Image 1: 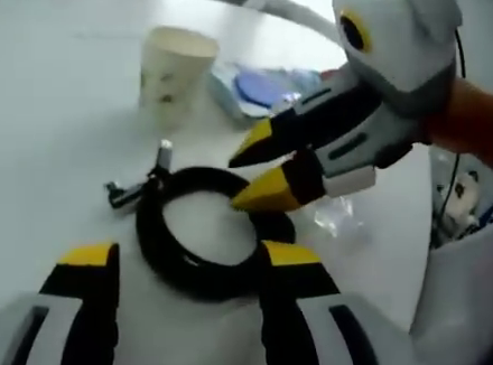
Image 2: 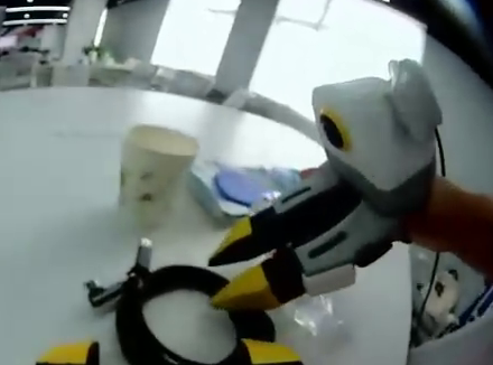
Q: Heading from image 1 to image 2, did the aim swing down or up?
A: up
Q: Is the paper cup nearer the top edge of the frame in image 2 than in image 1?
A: no
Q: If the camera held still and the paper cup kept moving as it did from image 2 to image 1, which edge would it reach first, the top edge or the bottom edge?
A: the top edge
